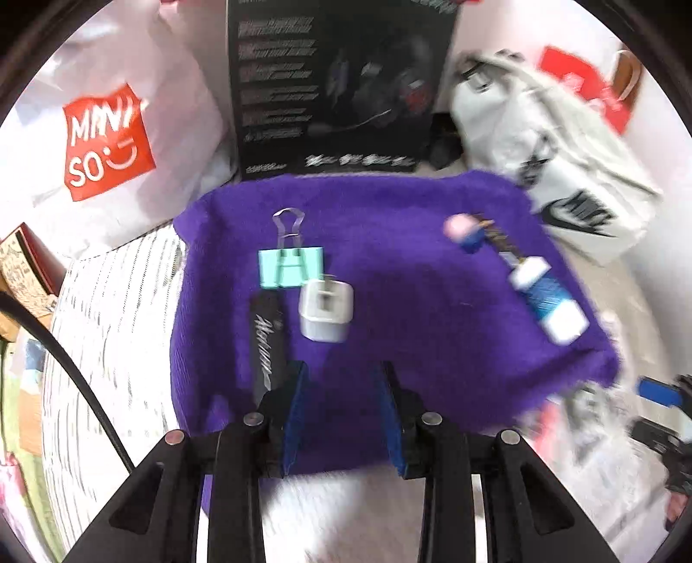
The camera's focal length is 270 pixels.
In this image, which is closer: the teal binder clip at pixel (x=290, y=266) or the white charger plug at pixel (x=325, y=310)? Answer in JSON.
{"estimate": "white charger plug"}
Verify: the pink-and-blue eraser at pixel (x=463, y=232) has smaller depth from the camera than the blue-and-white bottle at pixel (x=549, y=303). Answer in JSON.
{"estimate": false}
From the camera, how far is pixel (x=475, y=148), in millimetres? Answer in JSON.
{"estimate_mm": 268}
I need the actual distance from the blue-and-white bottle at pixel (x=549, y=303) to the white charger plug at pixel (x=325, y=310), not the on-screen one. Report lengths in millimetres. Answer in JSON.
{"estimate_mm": 182}
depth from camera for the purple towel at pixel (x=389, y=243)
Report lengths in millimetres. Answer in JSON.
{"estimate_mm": 218}
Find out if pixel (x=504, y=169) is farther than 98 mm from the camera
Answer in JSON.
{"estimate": true}
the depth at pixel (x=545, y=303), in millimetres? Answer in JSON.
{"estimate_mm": 173}
